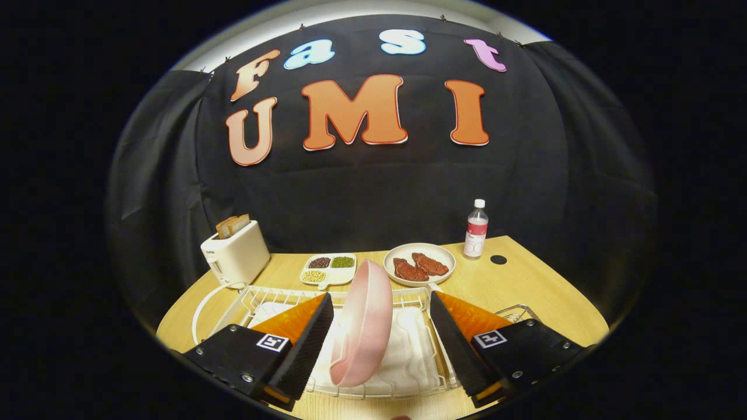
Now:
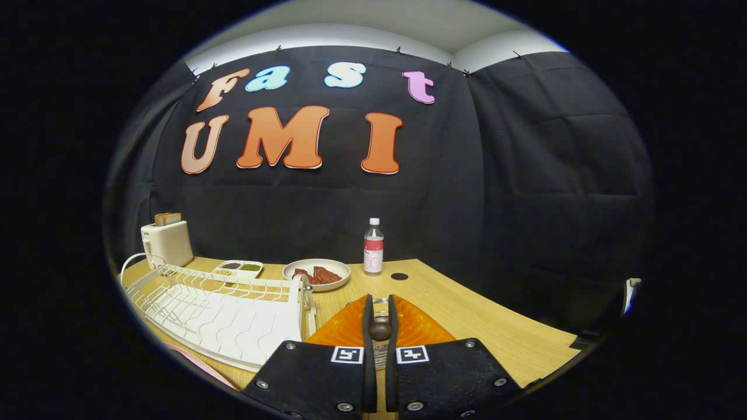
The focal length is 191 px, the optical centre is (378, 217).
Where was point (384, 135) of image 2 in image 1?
[469, 103]
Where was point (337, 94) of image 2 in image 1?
[403, 61]
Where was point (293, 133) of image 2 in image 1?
[366, 105]
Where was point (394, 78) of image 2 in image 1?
[457, 45]
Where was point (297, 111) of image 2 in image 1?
[363, 81]
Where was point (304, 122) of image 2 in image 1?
[376, 92]
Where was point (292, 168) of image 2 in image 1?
[374, 145]
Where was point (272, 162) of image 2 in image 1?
[348, 140]
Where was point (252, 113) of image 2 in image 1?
[306, 89]
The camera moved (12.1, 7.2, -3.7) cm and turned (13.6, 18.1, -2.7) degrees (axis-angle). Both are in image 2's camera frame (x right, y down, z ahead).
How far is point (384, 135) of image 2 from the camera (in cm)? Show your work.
In image 1: (469, 103)
Lens distortion: too large to triangulate
Depth by eye: about 69.2 cm
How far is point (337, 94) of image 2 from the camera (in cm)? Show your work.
In image 1: (403, 61)
Lens distortion: too large to triangulate
Depth by eye: about 62.1 cm
